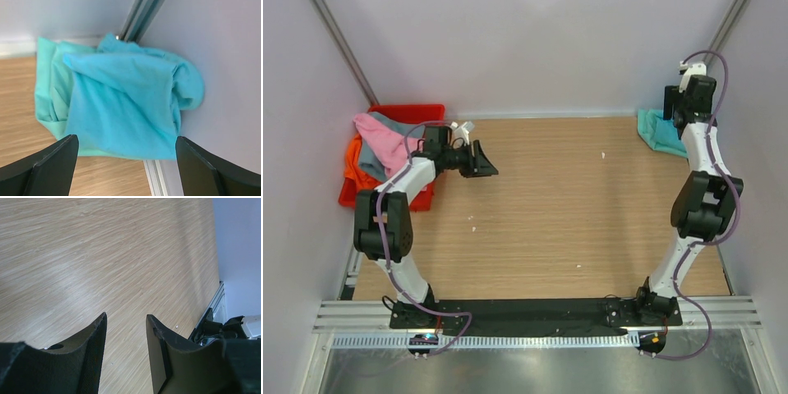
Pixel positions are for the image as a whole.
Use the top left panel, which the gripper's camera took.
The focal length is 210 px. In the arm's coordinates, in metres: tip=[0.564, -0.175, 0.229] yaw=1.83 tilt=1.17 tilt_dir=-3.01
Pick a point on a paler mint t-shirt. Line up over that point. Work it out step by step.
Paler mint t-shirt: at (47, 109)
Going straight down, the gripper lands at: (91, 161)
Error right in the picture ≈ -0.074 m
Error up in the picture ≈ 0.076 m
Picture right, in the arm's axes = (cos(yaw), sin(yaw)) = (cos(1.83), sin(1.83)) = (-0.256, 0.967)
Picture up, in the arm's axes = (-sin(yaw), cos(yaw)) = (-0.967, -0.256)
Move = error right × picture right + error up × picture up = -0.074 × (-0.256, 0.967) + 0.076 × (-0.967, -0.256) = (-0.055, -0.091) m
Target = tip + move = (0.564, -0.175) + (-0.055, -0.091) = (0.509, -0.266) m
Distance to move = √((-0.055)² + (-0.091)²) = 0.106 m
Lined up before moving (within 0.02 m)? 0.106 ≥ 0.02, so no
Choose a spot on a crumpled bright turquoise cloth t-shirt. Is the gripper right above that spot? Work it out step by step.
Crumpled bright turquoise cloth t-shirt: at (123, 103)
Going straight down, the gripper lands at: (91, 161)
Error right in the picture ≈ 0.036 m
Error up in the picture ≈ 0.081 m
Picture right, in the arm's axes = (cos(yaw), sin(yaw)) = (cos(1.83), sin(1.83)) = (-0.256, 0.967)
Picture up, in the arm's axes = (-sin(yaw), cos(yaw)) = (-0.967, -0.256)
Move = error right × picture right + error up × picture up = 0.036 × (-0.256, 0.967) + 0.081 × (-0.967, -0.256) = (-0.088, 0.014) m
Target = tip + move = (0.564, -0.175) + (-0.088, 0.014) = (0.476, -0.161) m
Distance to move = √((-0.088)² + 0.014²) = 0.089 m
Lined up (within 0.02 m)? 0.089 ≥ 0.02, so no
